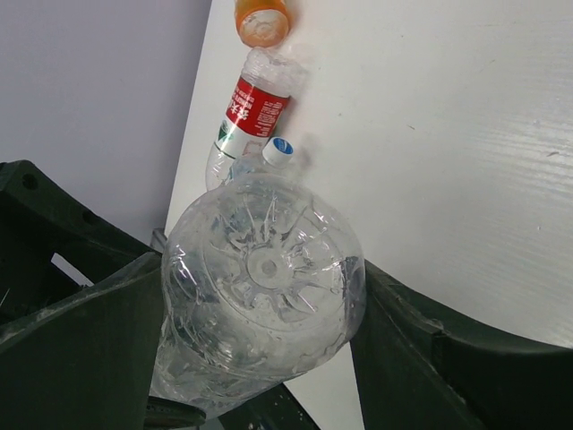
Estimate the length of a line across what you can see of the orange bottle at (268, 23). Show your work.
Physical size ~ 6.5 cm
Edges: (235, 23), (289, 23)
Size in the image = 289 - 235 = 54 px
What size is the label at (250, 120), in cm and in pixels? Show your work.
Physical size ~ 8.4 cm
Edges: (235, 157), (263, 91)
Size in the image = sqrt((263 - 235)**2 + (157 - 91)**2) = 72 px
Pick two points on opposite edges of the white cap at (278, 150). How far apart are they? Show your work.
Physical size ~ 3.2 cm
Edges: (267, 162), (287, 141)
Size in the image = sqrt((287 - 267)**2 + (162 - 141)**2) = 29 px
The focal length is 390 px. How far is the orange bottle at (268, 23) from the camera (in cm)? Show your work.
Depth = focal length * physical size / size in the image = 390 * 6.5 / 54 = 46.9 cm
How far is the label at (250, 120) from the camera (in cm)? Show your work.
Depth = focal length * physical size / size in the image = 390 * 8.4 / 72 = 45.5 cm
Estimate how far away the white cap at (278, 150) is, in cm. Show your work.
Depth = focal length * physical size / size in the image = 390 * 3.2 / 29 = 43.0 cm
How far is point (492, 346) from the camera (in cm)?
6.1
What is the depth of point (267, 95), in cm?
44.0
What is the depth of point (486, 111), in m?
0.272
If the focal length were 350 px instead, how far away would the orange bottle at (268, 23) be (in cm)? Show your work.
Depth = focal length * physical size / size in the image = 350 * 6.5 / 54 = 42.1 cm
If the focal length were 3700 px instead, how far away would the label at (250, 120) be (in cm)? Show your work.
Depth = focal length * physical size / size in the image = 3700 * 8.4 / 72 = 431.7 cm
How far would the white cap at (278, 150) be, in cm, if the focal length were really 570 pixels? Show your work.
Depth = focal length * physical size / size in the image = 570 * 3.2 / 29 = 62.9 cm
